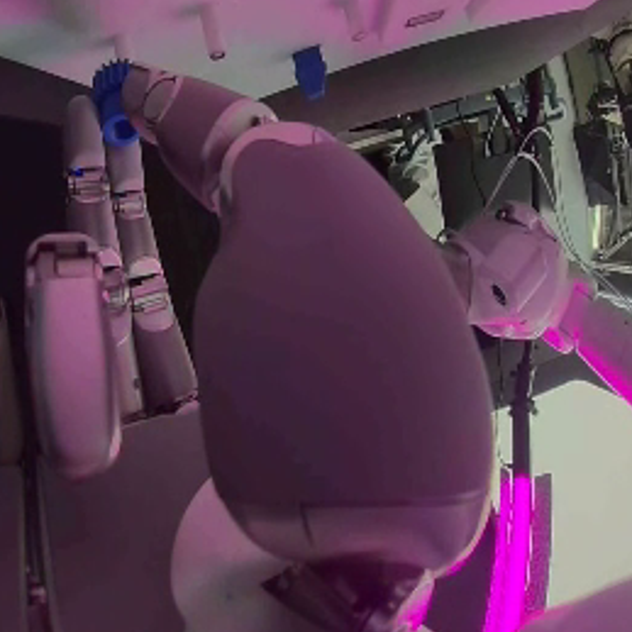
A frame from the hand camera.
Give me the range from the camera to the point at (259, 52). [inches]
The point at (259, 52) sits about 6.6 in away.

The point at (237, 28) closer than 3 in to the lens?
No

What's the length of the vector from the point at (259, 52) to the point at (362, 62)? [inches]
Roughly 4.6 in.

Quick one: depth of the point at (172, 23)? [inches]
Somewhere near 4.2 in.

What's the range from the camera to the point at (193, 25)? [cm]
Approximately 11.6 cm.

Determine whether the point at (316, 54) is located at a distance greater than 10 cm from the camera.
Yes

